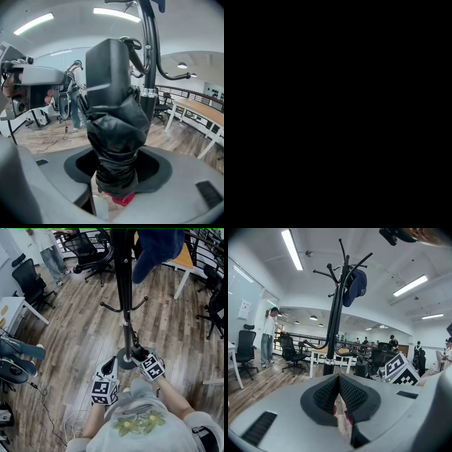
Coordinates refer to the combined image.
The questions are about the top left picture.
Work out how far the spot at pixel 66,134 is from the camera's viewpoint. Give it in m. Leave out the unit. 1.401
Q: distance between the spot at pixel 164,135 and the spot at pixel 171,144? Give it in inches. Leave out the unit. 10.9
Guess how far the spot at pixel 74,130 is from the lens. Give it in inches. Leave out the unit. 60.1
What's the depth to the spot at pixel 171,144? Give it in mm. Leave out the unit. 914
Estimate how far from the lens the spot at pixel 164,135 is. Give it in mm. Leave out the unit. 1164
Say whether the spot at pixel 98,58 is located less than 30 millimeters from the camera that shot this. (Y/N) N.
